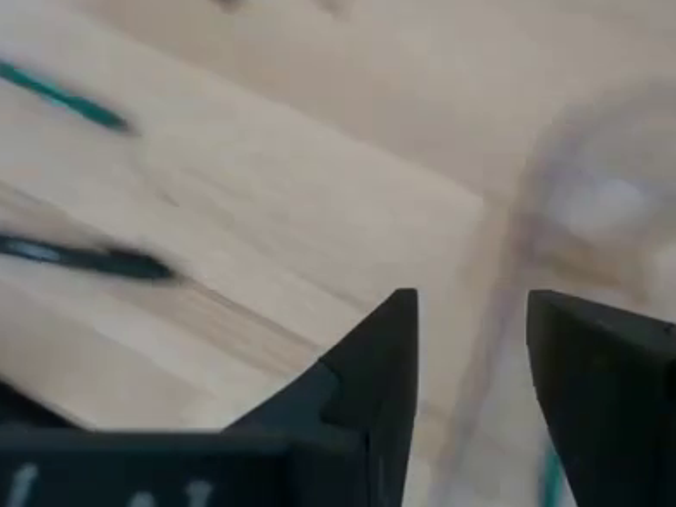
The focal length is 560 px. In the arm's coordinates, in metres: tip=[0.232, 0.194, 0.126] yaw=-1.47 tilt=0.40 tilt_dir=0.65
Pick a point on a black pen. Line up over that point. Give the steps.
Black pen: pixel (119, 262)
Where the gripper would land: (517, 250)
Gap right in the picture ≈ -0.192 m
Gap up in the picture ≈ -0.009 m
Picture right, in the arm's axes = (cos(yaw), sin(yaw)) = (cos(-1.47), sin(-1.47)) = (0.101, -0.995)
Picture up, in the arm's axes = (-sin(yaw), cos(yaw)) = (0.995, 0.101)
Move = gap right × picture right + gap up × picture up = -0.192 × (0.101, -0.995) + (-0.009) × (0.995, 0.101) = (-0.028, 0.190) m
New position = tip + move = (0.232, 0.194) + (-0.028, 0.190) = (0.204, 0.384) m
Length of the move = √((-0.028)² + 0.190²) = 0.192 m
Lined up before the move (within 0.02 m)? 0.192 ≥ 0.02, so no
